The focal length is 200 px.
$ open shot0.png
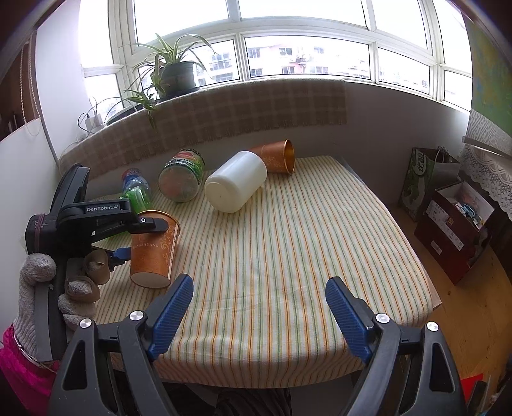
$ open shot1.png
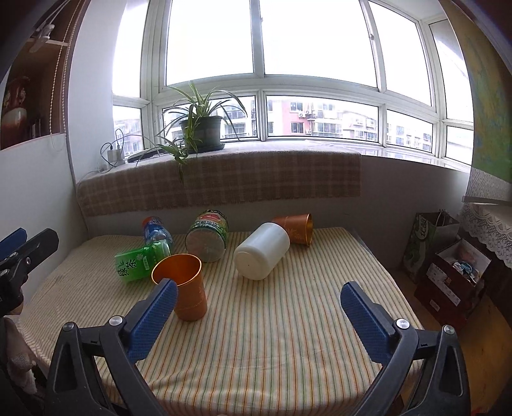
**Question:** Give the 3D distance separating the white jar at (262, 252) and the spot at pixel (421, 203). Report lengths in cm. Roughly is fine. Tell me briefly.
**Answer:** 68 cm

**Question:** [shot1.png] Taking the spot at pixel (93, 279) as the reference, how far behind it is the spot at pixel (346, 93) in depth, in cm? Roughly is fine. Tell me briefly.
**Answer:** My estimate is 71 cm.

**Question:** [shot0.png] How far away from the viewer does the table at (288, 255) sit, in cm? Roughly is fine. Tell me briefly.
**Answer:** 25 cm.

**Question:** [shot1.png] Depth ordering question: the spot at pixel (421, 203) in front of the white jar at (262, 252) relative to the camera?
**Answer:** No.

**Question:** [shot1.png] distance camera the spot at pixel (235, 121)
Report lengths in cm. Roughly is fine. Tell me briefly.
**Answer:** That's 116 cm.

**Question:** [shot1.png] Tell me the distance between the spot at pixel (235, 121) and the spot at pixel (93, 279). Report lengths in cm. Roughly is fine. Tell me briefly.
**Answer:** approx 117 cm

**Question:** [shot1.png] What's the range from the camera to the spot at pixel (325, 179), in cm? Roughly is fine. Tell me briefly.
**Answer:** It's roughly 51 cm from the lens.

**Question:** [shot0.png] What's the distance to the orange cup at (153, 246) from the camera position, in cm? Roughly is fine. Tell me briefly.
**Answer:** Its depth is about 21 cm.

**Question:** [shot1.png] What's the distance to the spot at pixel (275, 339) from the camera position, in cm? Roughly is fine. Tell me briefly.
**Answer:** Somewhere near 23 cm.

